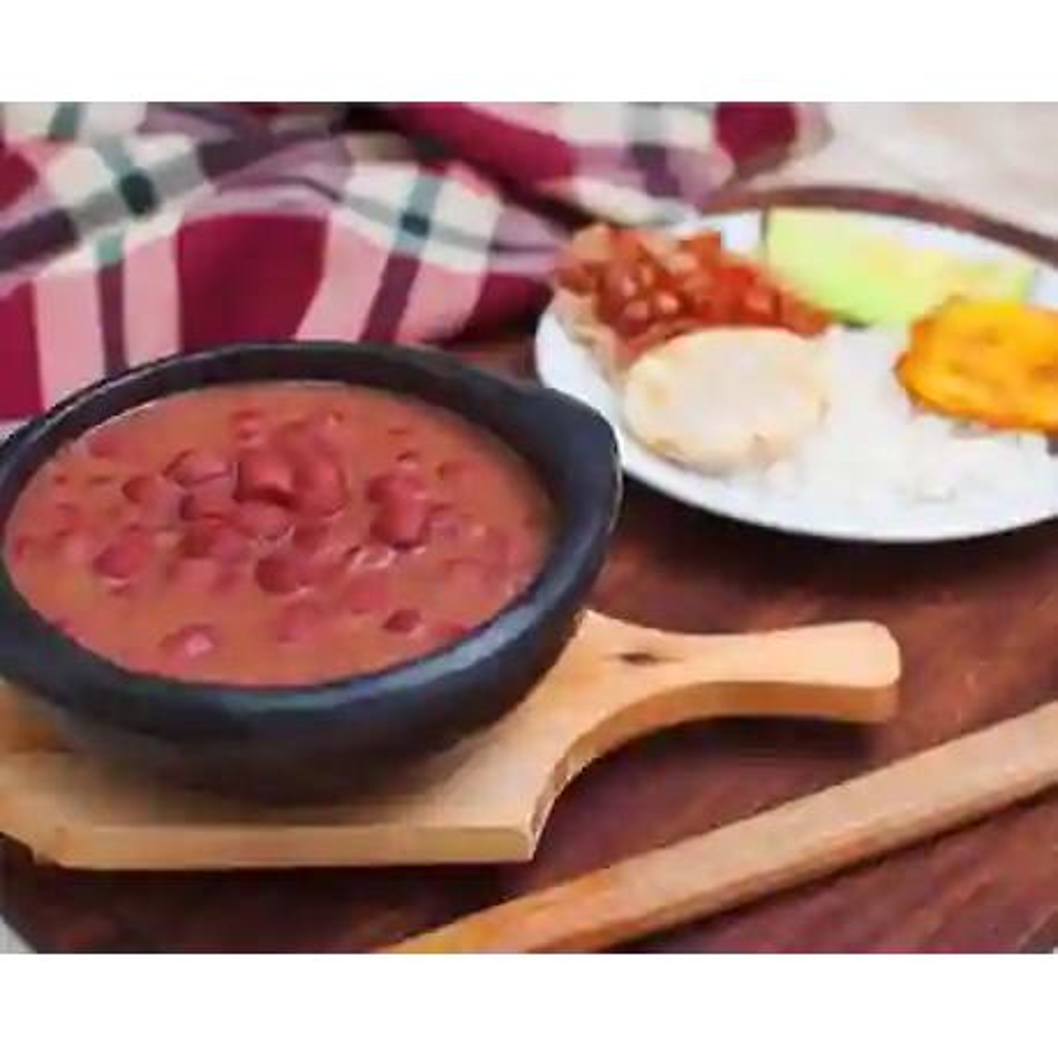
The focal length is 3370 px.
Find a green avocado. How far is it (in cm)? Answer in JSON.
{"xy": [881, 269], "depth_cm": 125.6}
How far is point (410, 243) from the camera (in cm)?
127.2
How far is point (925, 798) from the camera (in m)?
1.014
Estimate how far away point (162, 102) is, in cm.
138.9
